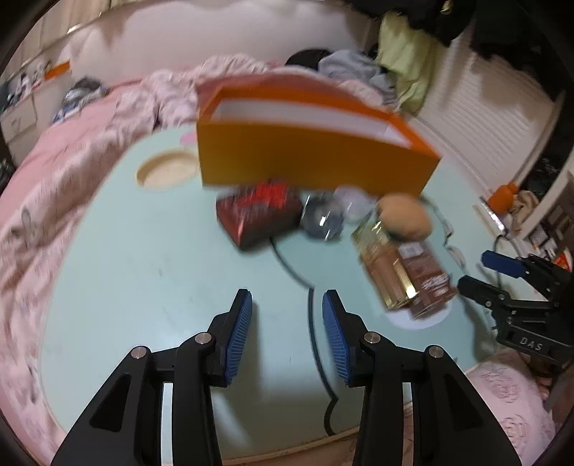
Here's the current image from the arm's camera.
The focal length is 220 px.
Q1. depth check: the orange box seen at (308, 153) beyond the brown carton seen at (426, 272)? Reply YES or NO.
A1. YES

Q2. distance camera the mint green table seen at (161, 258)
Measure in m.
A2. 0.14 m

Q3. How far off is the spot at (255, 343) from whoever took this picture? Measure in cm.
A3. 11 cm

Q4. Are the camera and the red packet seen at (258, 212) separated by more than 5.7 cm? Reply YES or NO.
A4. YES

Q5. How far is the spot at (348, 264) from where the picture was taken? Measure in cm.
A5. 16 cm

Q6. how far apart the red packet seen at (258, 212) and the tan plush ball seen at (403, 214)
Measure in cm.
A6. 12 cm

